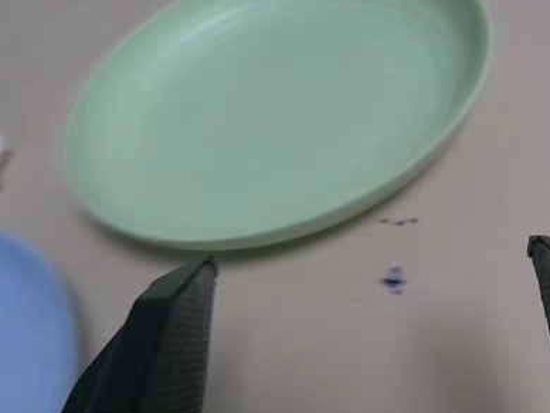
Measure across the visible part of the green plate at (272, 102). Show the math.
Real size ≈ 18.7 cm
Opposite edges: (67, 171), (489, 30)
Size in the image = sqrt((489 - 67)^2 + (171 - 30)^2) = 445 px
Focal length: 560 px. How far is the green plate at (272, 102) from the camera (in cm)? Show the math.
Depth = focal length * real size / size in the image = 560 * 18.7 / 445 = 23.5 cm
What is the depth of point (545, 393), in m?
0.153
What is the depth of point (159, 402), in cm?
8.9
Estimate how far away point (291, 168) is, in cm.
23.4
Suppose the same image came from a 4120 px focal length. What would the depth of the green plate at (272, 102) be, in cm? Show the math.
Depth = focal length * real size / size in the image = 4120 * 18.7 / 445 = 173.1 cm
